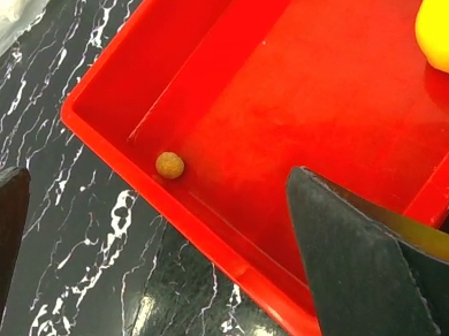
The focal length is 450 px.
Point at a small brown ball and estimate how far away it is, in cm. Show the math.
Location: (169, 167)
Edges: (155, 166), (184, 166)
Size in the image = 184 - 155 = 29 px
Real size ≈ 2.4 cm
Depth = focal length × real size / size in the image = 450 × 2.4 / 29 = 37.2 cm
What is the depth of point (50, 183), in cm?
48.4
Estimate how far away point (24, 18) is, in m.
0.69
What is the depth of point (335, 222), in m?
0.11
